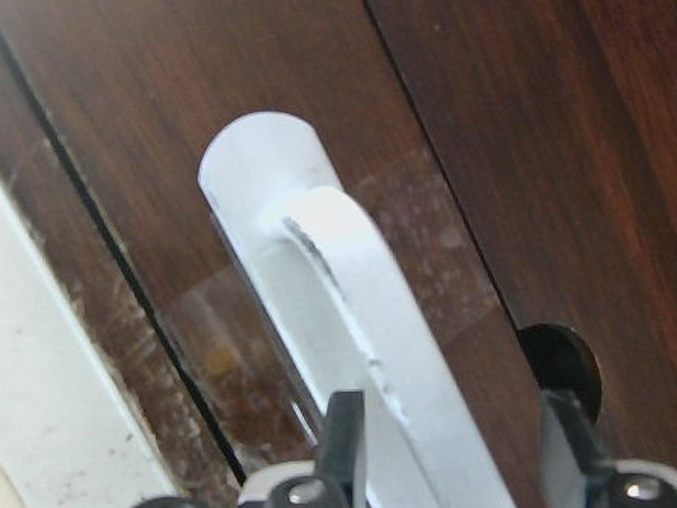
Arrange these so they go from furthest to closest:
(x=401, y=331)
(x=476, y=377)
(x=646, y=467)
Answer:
(x=476, y=377), (x=401, y=331), (x=646, y=467)

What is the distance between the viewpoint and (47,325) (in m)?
0.16

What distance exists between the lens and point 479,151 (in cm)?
18.6

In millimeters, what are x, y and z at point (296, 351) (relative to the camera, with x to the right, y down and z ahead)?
(-9, 22, 164)

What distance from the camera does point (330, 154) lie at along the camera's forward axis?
172 millimetres

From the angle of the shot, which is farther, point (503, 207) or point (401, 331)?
point (503, 207)

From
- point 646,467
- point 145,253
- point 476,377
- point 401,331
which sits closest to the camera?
point 646,467

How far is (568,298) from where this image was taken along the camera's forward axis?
19.4 centimetres

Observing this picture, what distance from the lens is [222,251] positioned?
0.16m

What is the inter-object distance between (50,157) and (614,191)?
14.7 centimetres

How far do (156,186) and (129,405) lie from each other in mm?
49

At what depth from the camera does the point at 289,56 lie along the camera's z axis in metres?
0.17

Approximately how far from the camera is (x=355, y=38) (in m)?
0.17

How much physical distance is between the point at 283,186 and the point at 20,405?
0.07 m

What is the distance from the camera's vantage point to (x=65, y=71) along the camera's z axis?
15.5cm

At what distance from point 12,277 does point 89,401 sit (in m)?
0.03

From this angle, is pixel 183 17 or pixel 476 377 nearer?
pixel 183 17

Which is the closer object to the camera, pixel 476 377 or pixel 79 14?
pixel 79 14

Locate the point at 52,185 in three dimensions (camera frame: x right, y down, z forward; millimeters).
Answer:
(-60, -14, 154)

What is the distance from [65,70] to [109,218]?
0.03 meters

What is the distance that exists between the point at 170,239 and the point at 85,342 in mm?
28

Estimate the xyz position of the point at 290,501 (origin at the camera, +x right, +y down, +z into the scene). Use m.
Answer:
(-0.007, 0.037, 0.106)

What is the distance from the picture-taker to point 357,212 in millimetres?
141
